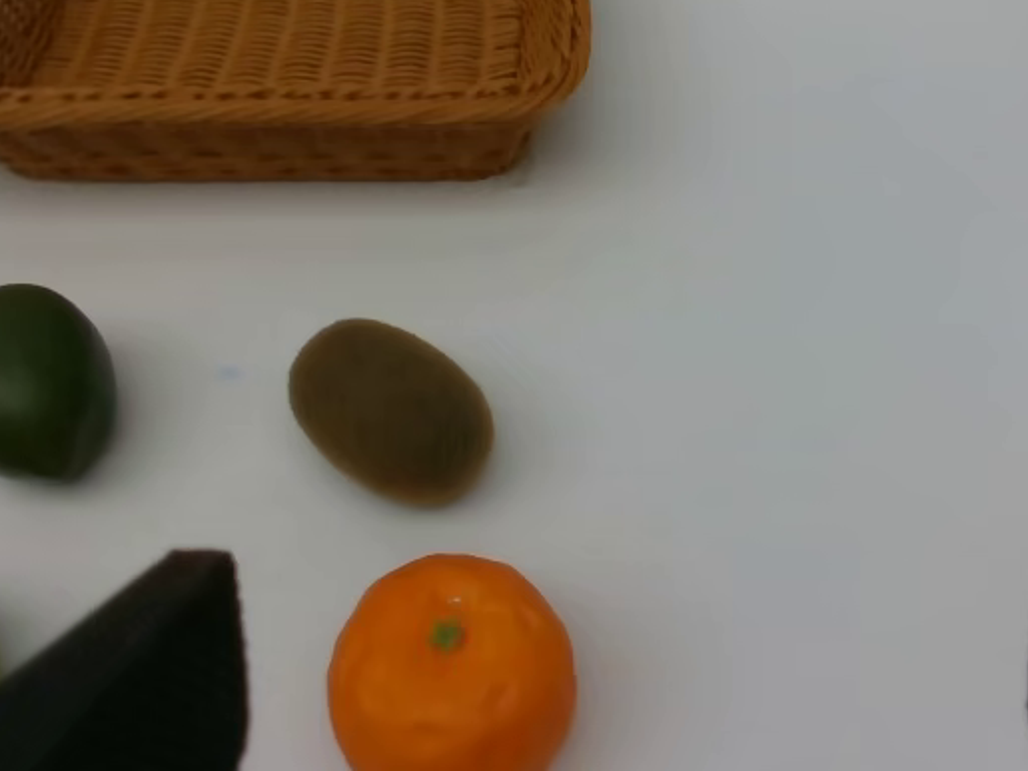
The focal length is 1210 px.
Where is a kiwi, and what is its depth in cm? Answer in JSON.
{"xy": [390, 408], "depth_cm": 41.5}
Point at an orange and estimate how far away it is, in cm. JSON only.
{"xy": [454, 668], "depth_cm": 33.7}
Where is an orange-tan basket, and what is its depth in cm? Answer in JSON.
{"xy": [266, 32], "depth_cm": 61.7}
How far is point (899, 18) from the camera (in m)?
0.629
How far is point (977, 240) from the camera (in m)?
0.522
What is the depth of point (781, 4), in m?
0.638
